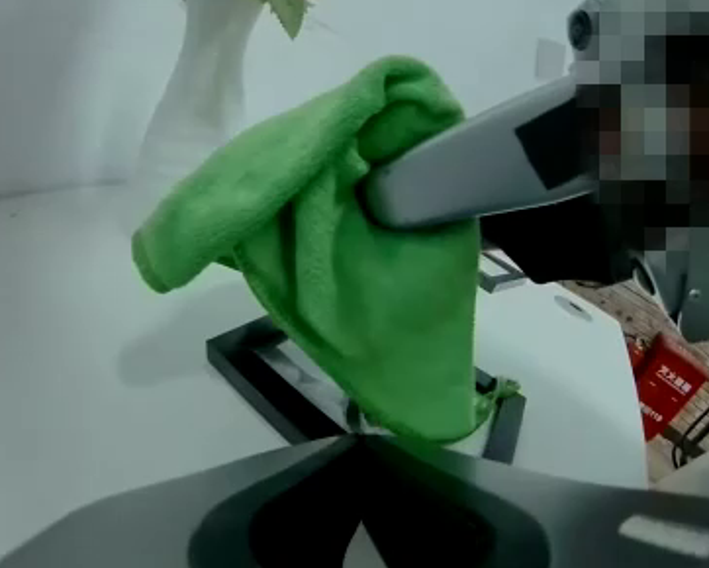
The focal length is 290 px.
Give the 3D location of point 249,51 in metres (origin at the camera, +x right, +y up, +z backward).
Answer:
(-0.154, 0.346, -0.363)

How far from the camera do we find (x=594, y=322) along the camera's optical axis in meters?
0.356

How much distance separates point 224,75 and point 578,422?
1.175ft

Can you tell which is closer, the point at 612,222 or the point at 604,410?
the point at 612,222

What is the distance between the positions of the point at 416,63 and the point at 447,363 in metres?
0.129

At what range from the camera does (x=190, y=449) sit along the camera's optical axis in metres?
0.101

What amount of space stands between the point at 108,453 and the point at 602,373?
15.16 inches

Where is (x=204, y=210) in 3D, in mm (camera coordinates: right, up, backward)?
(-53, 27, -98)

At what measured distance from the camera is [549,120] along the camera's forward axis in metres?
0.080

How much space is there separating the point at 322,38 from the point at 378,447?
59.2cm

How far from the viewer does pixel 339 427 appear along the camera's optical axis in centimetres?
12.0

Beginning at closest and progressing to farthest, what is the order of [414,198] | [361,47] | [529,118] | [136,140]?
[529,118] < [414,198] < [136,140] < [361,47]

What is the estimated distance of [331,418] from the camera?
12.5 cm

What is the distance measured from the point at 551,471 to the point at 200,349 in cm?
21.2

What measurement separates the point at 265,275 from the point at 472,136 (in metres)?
0.093

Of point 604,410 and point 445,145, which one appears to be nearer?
point 445,145

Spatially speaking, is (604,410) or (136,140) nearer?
(604,410)

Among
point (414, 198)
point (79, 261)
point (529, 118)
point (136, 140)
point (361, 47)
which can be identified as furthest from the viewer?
point (361, 47)

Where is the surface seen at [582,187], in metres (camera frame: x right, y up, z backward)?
(0.079, 0.034, -0.085)

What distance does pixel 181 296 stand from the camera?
0.180 m

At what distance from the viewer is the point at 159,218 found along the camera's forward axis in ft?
0.326

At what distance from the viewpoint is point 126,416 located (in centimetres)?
10.2

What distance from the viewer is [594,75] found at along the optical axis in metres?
0.069
